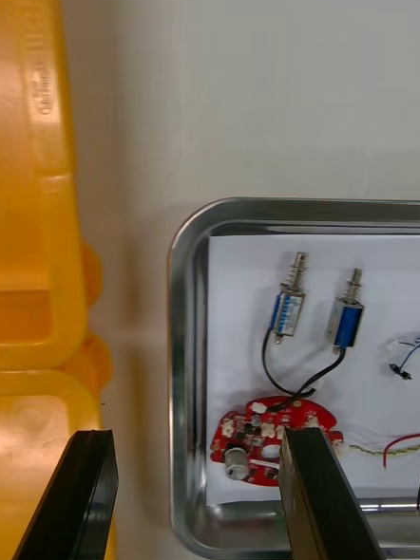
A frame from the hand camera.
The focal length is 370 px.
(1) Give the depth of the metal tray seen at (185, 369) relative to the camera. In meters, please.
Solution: It's 0.227 m away.
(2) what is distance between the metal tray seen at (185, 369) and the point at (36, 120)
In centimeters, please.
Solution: approx 15.4 cm
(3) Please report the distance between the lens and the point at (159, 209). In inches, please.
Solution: 9.0 in.
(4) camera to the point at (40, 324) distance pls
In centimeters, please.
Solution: Roughly 19.3 cm.
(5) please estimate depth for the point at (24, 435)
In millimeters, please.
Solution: 265 mm.
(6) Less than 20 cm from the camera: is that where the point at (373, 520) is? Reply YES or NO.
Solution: NO
